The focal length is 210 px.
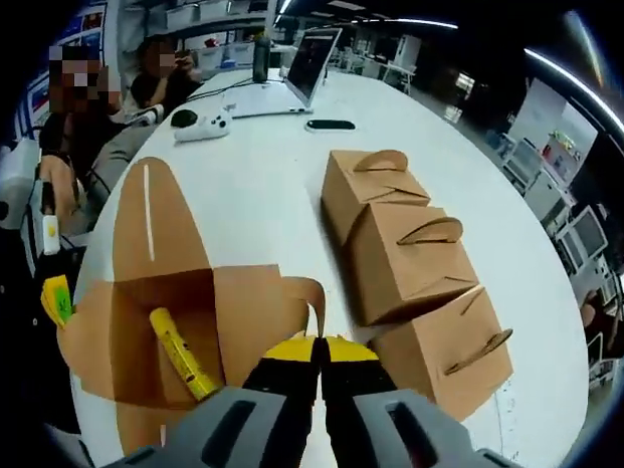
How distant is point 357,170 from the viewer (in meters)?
0.217

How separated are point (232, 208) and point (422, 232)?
0.237m

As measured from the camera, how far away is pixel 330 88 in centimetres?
75.6

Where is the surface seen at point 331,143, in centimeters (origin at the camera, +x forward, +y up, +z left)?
(41.7, 19.2, -3.9)

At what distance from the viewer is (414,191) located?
20.9 centimetres

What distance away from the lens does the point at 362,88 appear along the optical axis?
858 millimetres

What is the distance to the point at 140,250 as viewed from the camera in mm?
118

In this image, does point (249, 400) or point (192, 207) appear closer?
point (249, 400)

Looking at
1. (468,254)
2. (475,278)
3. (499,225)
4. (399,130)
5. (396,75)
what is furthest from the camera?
(396,75)

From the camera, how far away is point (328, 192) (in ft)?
0.884

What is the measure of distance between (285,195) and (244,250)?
4.21 inches

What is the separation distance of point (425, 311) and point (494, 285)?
0.203m

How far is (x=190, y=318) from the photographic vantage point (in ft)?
0.568

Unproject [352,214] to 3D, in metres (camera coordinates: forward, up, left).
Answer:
(0.209, 0.020, -0.040)

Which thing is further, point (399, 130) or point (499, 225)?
point (399, 130)

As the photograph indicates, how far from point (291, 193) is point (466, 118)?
5.185 metres

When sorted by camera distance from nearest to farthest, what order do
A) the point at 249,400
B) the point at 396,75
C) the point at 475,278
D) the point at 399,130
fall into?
the point at 249,400 < the point at 475,278 < the point at 399,130 < the point at 396,75

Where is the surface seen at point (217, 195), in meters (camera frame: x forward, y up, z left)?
(0.291, 0.058, 0.141)

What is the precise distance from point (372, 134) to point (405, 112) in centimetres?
38.6

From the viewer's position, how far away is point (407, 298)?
13.4 cm

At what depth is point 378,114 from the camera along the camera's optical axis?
0.598 meters

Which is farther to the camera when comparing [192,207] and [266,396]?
[192,207]

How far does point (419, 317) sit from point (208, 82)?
1.241 metres
